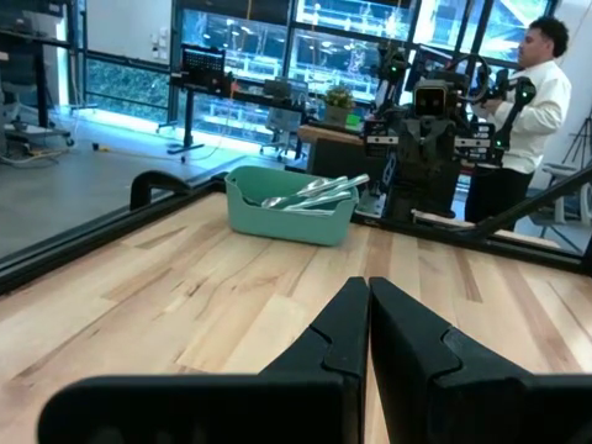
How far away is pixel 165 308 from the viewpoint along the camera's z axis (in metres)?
0.412

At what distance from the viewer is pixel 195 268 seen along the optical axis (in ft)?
1.646

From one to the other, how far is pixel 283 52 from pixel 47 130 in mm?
2305

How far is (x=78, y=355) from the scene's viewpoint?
335 mm

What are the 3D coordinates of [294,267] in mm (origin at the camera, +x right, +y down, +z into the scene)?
(-1, 61, 543)

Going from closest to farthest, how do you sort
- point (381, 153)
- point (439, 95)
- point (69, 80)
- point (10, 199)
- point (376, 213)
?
point (439, 95) → point (381, 153) → point (376, 213) → point (10, 199) → point (69, 80)

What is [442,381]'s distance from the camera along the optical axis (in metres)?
0.055

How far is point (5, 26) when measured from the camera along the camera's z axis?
3.415 metres

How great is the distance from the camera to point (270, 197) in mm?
708

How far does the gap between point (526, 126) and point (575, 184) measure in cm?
144.8

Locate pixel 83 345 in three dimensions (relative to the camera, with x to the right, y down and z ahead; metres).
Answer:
(-0.176, 0.103, 0.347)

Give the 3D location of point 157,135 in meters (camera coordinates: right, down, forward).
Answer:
(-1.558, -0.985, 4.679)

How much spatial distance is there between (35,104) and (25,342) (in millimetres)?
4478

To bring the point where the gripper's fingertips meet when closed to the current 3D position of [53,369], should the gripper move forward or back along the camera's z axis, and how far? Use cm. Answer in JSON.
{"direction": "forward", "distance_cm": 21.0}

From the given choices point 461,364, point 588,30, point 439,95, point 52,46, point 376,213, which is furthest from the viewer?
point 52,46

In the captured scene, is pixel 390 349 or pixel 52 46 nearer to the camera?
pixel 390 349

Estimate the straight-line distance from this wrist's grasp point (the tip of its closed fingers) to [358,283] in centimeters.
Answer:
0.9

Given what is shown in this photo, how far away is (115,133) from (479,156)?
476.7cm

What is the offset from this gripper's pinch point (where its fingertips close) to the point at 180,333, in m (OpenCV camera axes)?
(-0.125, 0.083, 0.270)

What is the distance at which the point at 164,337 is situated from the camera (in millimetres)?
370

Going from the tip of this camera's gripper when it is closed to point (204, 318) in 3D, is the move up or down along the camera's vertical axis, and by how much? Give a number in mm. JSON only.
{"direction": "down", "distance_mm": 76}

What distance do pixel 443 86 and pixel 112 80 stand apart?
4.766m

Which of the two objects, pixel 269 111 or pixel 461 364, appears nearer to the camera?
pixel 461 364

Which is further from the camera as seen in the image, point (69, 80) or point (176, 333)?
point (69, 80)

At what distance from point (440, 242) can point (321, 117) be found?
1.874 metres

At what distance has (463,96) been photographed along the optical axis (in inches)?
23.09

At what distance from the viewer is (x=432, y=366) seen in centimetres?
5.9
